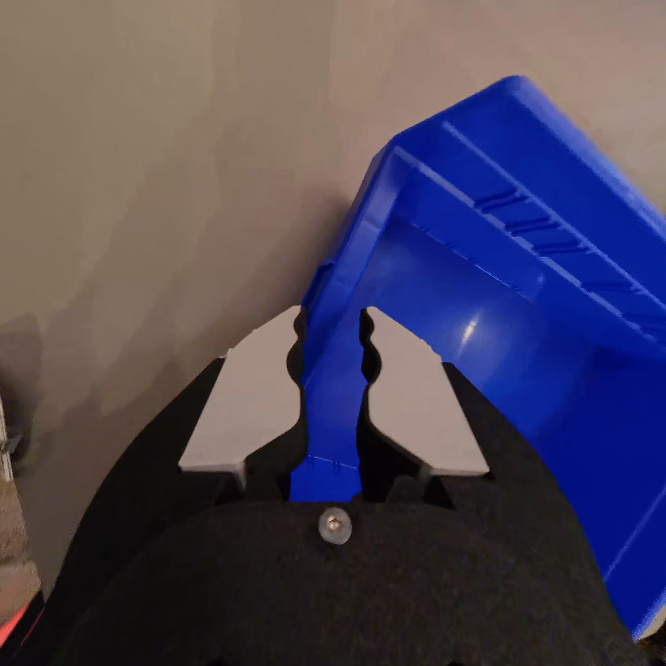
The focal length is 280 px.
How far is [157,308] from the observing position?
6.54 inches

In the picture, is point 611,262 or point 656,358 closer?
point 611,262

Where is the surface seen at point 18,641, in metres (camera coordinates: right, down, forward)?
(-0.548, 0.538, 0.487)

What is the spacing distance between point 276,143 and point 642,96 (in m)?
0.282

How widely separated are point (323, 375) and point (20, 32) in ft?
0.736

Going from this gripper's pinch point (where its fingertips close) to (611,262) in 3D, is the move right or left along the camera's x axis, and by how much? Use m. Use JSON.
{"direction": "right", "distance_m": 0.142}

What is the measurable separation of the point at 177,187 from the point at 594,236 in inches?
8.36

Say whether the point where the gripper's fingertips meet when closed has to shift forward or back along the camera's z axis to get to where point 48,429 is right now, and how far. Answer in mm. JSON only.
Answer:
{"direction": "forward", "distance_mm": 23}

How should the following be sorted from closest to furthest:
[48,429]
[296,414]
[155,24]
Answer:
[296,414] < [155,24] < [48,429]

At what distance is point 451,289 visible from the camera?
0.206m

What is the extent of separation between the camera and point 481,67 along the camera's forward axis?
17.9cm

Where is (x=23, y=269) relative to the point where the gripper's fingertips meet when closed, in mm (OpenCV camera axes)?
(-162, -23, 3)

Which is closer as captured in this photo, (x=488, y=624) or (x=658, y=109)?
(x=488, y=624)

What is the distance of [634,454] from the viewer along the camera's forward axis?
8.84 inches

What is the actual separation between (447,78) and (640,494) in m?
0.327

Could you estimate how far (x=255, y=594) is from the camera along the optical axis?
0.041m

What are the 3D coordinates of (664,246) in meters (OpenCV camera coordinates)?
(0.143, -0.037, 0.121)

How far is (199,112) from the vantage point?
0.490 ft

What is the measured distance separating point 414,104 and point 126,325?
0.221m

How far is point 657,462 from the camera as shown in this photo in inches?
8.35

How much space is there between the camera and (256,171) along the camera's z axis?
16.2cm

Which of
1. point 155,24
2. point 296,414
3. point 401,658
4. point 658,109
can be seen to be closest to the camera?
point 401,658

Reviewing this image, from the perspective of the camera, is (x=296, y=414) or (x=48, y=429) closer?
(x=296, y=414)

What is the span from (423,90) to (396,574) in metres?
0.234

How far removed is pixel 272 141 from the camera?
0.161 m

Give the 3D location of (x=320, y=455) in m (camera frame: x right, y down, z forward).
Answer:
(-0.010, 0.093, 0.212)

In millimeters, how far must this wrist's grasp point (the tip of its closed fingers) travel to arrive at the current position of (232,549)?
109
